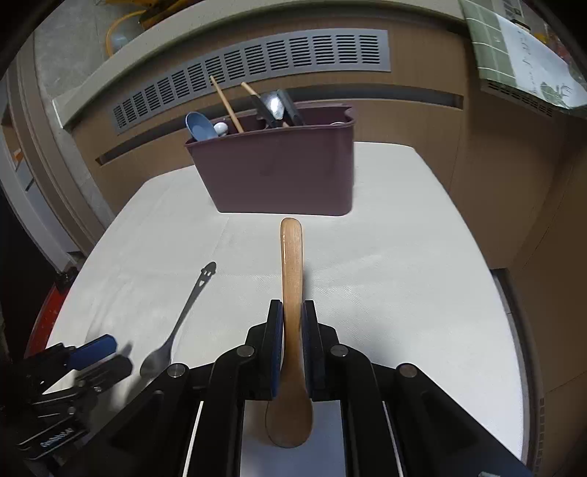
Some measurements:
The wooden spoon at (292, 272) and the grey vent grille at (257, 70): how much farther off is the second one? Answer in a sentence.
The grey vent grille at (257, 70) sits 15.9cm further back.
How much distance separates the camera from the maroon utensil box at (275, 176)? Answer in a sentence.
I'd say 22.6cm.
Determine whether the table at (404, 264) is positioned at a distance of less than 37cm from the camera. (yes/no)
yes
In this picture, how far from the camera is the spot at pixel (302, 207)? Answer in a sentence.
The camera is 24.9cm from the spot at pixel (302, 207).
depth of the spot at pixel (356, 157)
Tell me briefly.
33.6cm.
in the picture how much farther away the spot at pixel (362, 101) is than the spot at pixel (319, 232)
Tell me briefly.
About 8.1cm further away.
